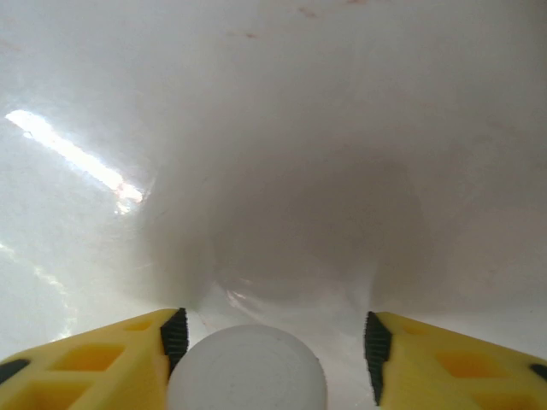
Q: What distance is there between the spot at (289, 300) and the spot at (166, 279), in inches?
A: 1.4 in
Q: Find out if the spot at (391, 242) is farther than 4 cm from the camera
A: Yes
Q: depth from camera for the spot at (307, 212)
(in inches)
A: 3.3 in
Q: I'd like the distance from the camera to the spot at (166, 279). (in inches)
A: 3.7 in
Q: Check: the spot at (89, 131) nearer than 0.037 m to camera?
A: No
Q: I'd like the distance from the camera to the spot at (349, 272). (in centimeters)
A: 9.2 cm
